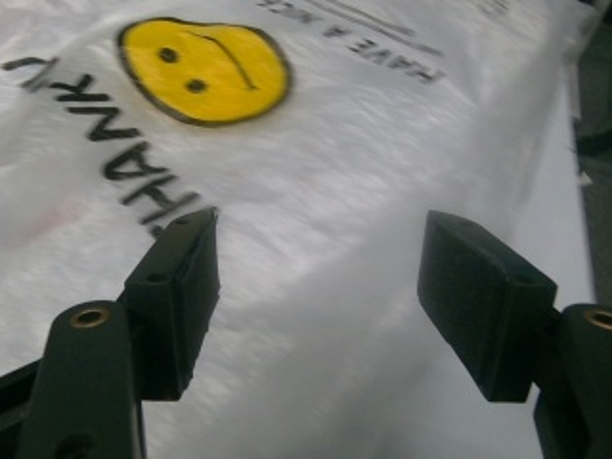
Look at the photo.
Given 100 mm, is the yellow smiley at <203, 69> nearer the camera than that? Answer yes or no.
no
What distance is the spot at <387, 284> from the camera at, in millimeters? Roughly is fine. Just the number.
152
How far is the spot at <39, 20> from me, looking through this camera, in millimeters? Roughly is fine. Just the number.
286
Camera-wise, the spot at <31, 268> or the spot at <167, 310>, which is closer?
spot at <167, 310>
